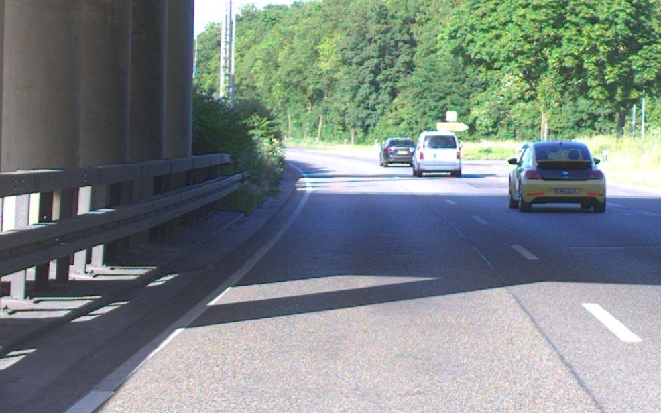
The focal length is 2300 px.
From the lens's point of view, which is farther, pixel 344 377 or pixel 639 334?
pixel 639 334

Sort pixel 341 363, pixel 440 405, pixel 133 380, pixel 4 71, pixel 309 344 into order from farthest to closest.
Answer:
pixel 4 71 → pixel 309 344 → pixel 341 363 → pixel 133 380 → pixel 440 405

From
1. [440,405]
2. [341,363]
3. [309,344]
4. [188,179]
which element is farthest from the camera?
[188,179]

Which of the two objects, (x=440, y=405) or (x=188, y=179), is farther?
(x=188, y=179)

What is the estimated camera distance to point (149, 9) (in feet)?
102

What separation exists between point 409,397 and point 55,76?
12.1m

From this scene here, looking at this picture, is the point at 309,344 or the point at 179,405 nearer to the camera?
the point at 179,405

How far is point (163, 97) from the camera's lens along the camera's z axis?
35.9 meters

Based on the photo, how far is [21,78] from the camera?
2057cm

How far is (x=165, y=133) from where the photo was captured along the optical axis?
35906 millimetres

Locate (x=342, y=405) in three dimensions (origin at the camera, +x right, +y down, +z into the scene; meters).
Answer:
(0.07, 1.17, 13.63)

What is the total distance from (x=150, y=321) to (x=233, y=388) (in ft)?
17.3

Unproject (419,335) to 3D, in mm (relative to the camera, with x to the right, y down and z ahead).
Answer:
(717, 1024, 18378)

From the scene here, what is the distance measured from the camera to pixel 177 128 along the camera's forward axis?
118 ft

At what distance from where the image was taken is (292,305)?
71.5 ft

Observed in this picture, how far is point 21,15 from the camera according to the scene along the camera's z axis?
20504 millimetres

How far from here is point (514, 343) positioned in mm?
17635

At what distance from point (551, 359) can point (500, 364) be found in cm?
46

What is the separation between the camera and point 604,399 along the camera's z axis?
546 inches

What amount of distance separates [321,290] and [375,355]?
289 inches

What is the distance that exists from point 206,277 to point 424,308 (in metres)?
5.93

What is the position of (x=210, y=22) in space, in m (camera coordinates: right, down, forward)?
(-2.15, -3.27, 41.28)

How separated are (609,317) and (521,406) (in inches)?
269
